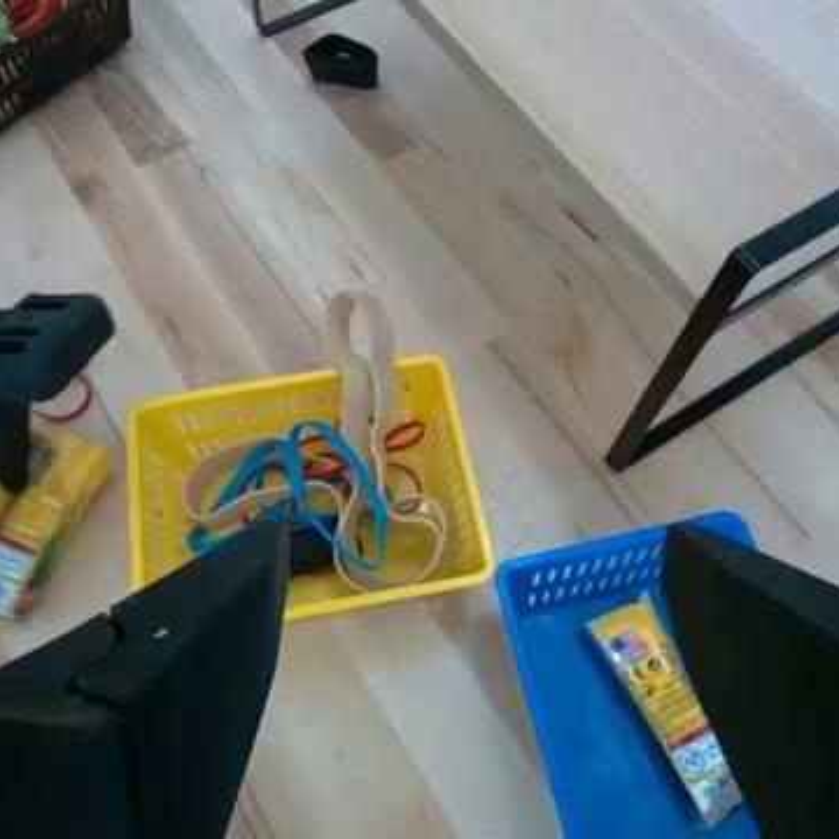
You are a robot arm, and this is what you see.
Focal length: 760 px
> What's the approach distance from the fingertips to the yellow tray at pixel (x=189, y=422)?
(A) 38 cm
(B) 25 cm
B
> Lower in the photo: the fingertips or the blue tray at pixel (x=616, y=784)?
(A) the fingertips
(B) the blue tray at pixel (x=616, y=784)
B
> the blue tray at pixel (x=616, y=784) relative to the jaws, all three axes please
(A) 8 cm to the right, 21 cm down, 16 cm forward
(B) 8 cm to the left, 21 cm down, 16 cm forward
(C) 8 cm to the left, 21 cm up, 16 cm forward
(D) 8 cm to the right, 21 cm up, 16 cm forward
A
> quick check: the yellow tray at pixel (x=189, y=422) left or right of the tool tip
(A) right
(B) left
B
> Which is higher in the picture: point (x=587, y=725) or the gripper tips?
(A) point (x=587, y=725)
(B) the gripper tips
B
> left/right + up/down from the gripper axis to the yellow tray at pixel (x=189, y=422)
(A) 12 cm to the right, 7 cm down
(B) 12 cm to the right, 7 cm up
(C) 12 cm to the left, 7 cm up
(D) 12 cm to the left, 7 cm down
D
